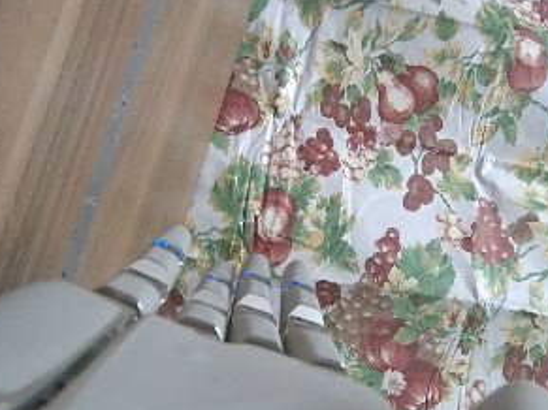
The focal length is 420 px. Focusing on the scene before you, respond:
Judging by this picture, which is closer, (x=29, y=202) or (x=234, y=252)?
(x=29, y=202)

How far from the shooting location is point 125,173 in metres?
0.30

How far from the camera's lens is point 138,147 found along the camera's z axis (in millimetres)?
312

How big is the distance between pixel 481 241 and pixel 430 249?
0.242 feet

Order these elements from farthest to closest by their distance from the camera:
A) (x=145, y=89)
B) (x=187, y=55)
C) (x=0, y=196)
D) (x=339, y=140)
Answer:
(x=339, y=140) → (x=187, y=55) → (x=145, y=89) → (x=0, y=196)

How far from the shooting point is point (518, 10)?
0.55m

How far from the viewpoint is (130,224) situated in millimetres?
337

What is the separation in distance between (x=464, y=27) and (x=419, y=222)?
238mm

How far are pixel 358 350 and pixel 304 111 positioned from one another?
28.9 cm

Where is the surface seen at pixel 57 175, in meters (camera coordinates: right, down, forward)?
(-0.106, -0.012, 0.225)

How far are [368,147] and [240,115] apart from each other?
16.6cm

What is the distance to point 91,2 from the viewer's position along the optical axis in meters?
0.21

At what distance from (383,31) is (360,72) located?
5.5cm

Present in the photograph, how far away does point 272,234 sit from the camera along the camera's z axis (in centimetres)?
49.8

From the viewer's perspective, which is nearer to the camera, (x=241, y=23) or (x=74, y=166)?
(x=74, y=166)

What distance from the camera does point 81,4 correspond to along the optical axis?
0.684 ft

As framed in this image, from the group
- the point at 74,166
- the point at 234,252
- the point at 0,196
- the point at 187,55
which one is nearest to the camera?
the point at 0,196

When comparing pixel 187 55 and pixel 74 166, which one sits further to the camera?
pixel 187 55

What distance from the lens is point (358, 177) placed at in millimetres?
527

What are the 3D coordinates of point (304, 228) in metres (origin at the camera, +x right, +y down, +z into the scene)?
(0.039, 0.027, 0.503)

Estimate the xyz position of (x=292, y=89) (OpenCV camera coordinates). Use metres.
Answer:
(0.028, -0.135, 0.544)

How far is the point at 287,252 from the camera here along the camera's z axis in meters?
0.49

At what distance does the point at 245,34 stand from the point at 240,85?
5.9cm
